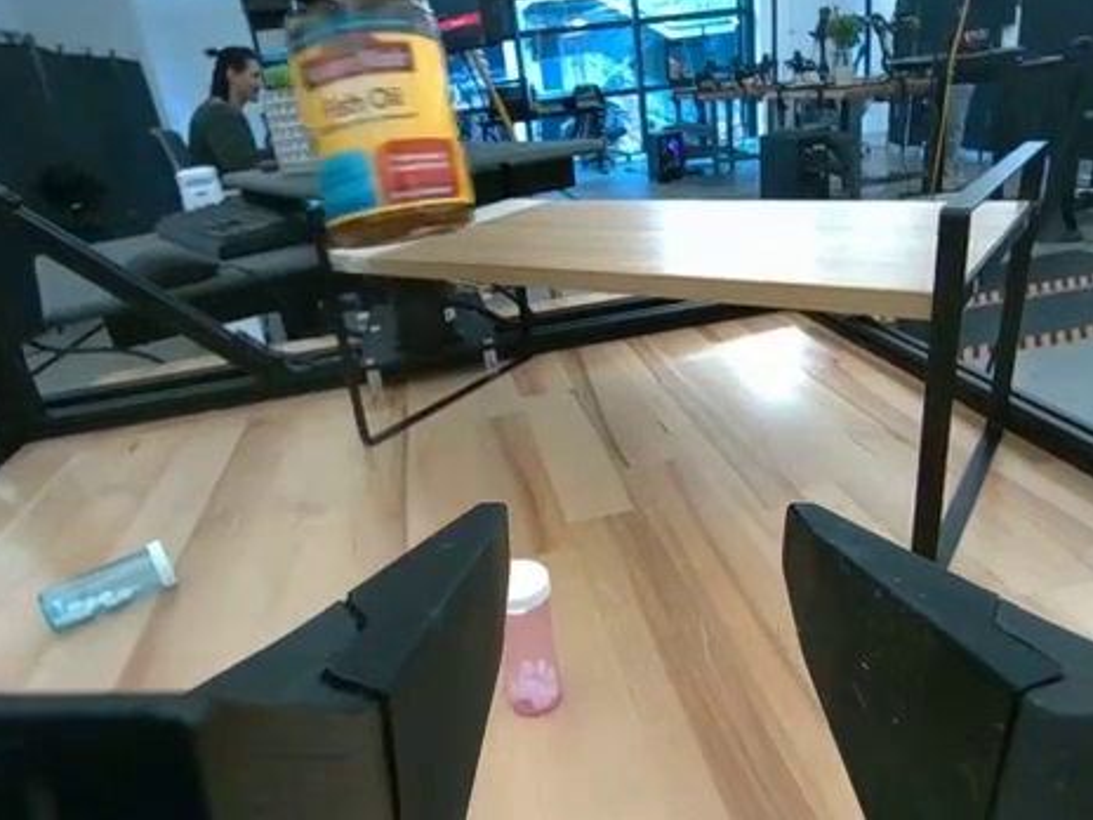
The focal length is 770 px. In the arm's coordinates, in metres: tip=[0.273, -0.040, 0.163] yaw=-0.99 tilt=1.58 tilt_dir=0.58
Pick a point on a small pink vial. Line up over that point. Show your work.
Small pink vial: at (533, 689)
Going straight down, the gripper lands: below the picture
Gap right in the picture ≈ -0.047 m
Gap up in the picture ≈ 0.154 m
Picture right, in the arm's axes = (cos(yaw), sin(yaw)) = (cos(-0.99), sin(-0.99)) = (0.549, -0.836)
Picture up, in the arm's axes = (-sin(yaw), cos(yaw)) = (0.836, 0.549)
Move = gap right * picture right + gap up * picture up = -0.047 * (0.549, -0.836) + 0.154 * (0.836, 0.549) = (0.103, 0.124) m
Goal = tip + move = (0.273, -0.040) + (0.103, 0.124) = (0.376, 0.084) m
Length of the move = sqrt(0.103^2 + 0.124^2) = 0.161 m
Lined up before moving (within 0.02 m)? 0.161 >= 0.02, so no
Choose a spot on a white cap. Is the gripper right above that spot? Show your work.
White cap: at (528, 573)
Going straight down, the gripper lands: below the picture
Gap right in the picture ≈ -0.043 m
Gap up in the picture ≈ 0.160 m
Picture right, in the arm's axes = (cos(yaw), sin(yaw)) = (cos(-0.99), sin(-0.99)) = (0.549, -0.836)
Picture up, in the arm's axes = (-sin(yaw), cos(yaw)) = (0.836, 0.549)
Move = gap right * picture right + gap up * picture up = -0.043 * (0.549, -0.836) + 0.160 * (0.836, 0.549) = (0.110, 0.124) m
Goal = tip + move = (0.273, -0.040) + (0.110, 0.124) = (0.383, 0.084) m
Length of the move = sqrt(0.110^2 + 0.124^2) = 0.166 m
Lined up (within 0.02 m)? 0.166 >= 0.02, so no
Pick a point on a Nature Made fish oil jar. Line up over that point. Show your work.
Nature Made fish oil jar: at (366, 38)
Going straight down, the gripper lands: below the picture
Gap right in the picture ≈ -0.100 m
Gap up in the picture ≈ 0.286 m
Picture right, in the arm's axes = (cos(yaw), sin(yaw)) = (cos(-0.99), sin(-0.99)) = (0.549, -0.836)
Picture up, in the arm's axes = (-sin(yaw), cos(yaw)) = (0.836, 0.549)
Move = gap right * picture right + gap up * picture up = -0.100 * (0.549, -0.836) + 0.286 * (0.836, 0.549) = (0.184, 0.241) m
Goal = tip + move = (0.273, -0.040) + (0.184, 0.241) = (0.457, 0.201) m
Length of the move = sqrt(0.184^2 + 0.241^2) = 0.303 m
Lined up before moving (within 0.02 m)? 0.303 >= 0.02, so no
